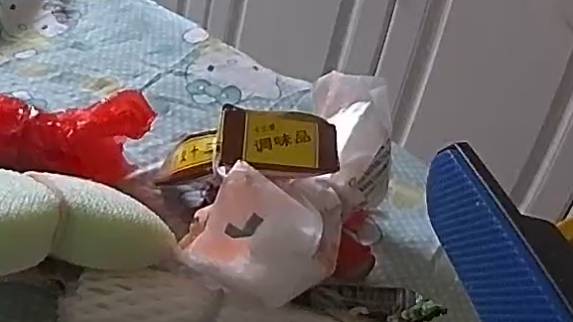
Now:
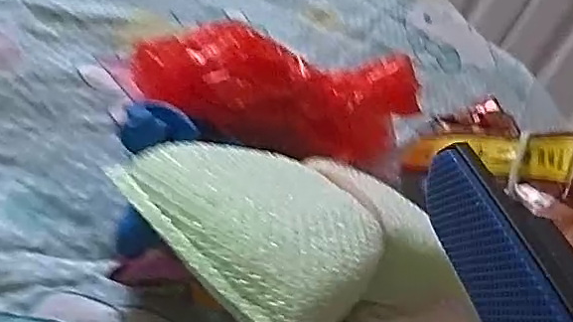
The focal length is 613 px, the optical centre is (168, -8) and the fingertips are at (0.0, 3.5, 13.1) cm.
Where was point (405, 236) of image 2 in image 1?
[87, 209]
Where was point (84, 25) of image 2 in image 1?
out of view
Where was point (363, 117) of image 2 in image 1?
[86, 139]
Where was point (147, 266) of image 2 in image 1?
out of view
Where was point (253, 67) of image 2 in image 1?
out of view
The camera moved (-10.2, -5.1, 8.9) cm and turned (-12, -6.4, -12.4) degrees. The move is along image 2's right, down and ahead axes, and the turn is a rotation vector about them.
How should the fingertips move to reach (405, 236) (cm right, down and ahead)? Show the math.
In image 1: (87, 209)
Lens distortion: too large to triangulate
Depth by eye ~ 19.1 cm
Right of the camera ~ 8.3 cm
Down from the camera ~ 8.5 cm
Offset = (right, down, depth) - fingertips = (8.3, 8.5, 19.1) - (0.0, 3.5, 13.1) = (8.3, 5.0, 6.0) cm
Would closing now pinch that exact spot? no
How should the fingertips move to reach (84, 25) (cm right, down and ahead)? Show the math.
In image 1: out of view, so can't triangulate
Depth by eye ~ 31.4 cm
Right of the camera = (x - centre x) * depth / focal length = (84 - 168) * 31.4 / 613 = -4.3 cm
Down from the camera = (y - centre y) * depth / focal length = (25 - (-8)) * 31.4 / 613 = 1.7 cm
Offset = (right, down, depth) - fingertips = (-4.3, 1.7, 31.4) - (0.0, 3.5, 13.1) = (-4.3, -1.8, 18.3) cm
Would closing now pinch that exact spot? no
